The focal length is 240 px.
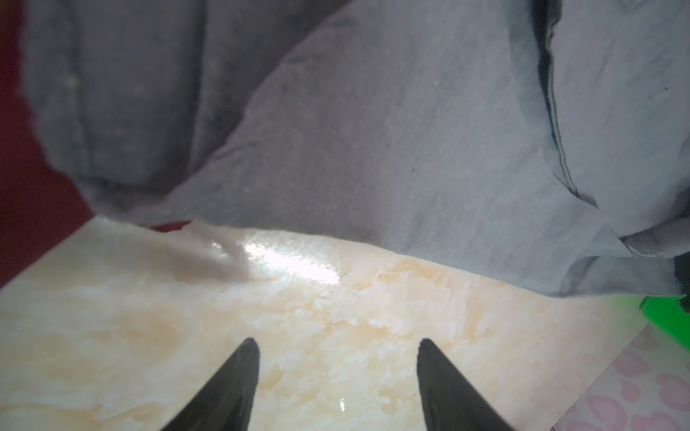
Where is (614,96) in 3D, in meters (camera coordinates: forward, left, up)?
(0.147, -0.169, 0.068)

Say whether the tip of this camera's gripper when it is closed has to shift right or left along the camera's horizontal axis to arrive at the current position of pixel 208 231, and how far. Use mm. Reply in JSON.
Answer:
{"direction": "left", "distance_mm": 52}

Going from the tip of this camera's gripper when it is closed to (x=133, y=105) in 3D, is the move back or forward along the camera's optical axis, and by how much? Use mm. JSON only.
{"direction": "back", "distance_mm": 20}

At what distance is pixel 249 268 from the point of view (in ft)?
0.368

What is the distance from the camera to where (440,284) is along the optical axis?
17.2cm

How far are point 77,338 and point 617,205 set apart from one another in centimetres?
35.7

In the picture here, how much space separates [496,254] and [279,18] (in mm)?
181

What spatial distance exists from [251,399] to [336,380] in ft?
0.335

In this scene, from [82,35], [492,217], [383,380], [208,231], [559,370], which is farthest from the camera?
[559,370]

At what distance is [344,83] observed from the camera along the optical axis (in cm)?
9.1

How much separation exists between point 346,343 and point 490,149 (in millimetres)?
138

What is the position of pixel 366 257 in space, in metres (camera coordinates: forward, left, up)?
(0.136, -0.017, -0.022)

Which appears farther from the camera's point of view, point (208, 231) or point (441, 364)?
point (208, 231)

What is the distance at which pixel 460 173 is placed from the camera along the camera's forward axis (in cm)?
12.7

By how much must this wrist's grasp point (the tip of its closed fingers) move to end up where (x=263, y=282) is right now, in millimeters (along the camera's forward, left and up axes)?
(24, 35, 20)

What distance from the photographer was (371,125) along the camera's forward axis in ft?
0.328

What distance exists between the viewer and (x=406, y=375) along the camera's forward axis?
8.12 inches

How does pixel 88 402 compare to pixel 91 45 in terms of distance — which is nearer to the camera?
pixel 91 45

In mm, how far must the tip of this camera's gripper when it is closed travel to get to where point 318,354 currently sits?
69

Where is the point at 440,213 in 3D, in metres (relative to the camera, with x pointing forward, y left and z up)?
(0.134, -0.058, 0.001)

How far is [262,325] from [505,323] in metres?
0.241

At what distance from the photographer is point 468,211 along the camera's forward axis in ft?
0.463

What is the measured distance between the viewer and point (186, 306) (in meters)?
0.108

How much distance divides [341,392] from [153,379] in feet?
0.400

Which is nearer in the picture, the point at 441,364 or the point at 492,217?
the point at 441,364

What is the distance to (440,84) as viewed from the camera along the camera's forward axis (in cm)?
10.4

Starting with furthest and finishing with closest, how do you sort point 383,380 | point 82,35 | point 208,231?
1. point 383,380
2. point 208,231
3. point 82,35
